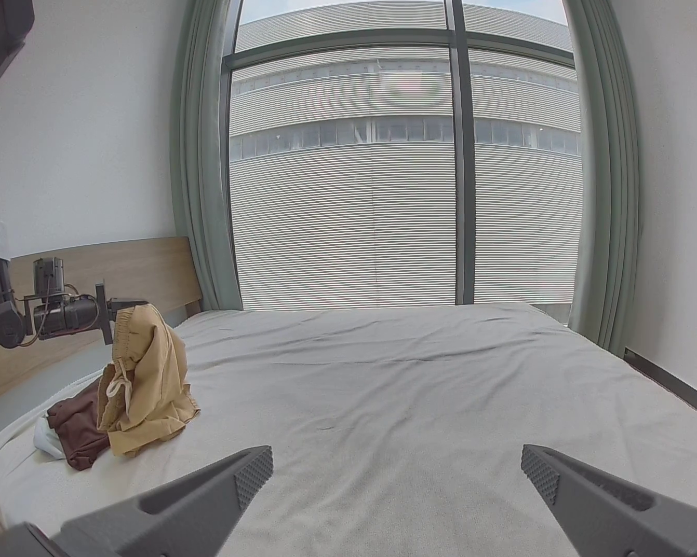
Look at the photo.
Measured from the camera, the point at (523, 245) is 4.4 feet away.
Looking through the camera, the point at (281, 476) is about 1.3 feet away.
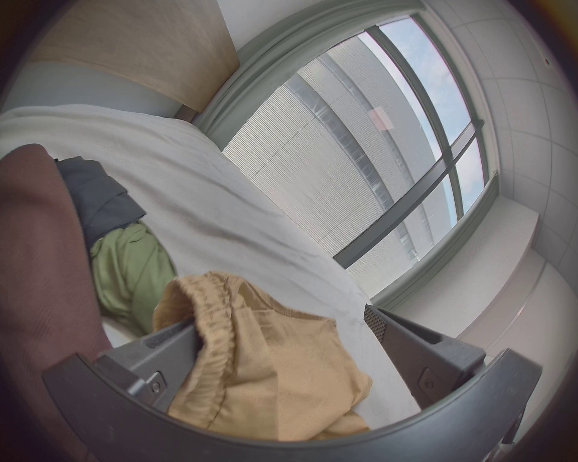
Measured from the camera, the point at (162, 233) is 0.7 feet away.
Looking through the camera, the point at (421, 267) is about 4.6 feet away.
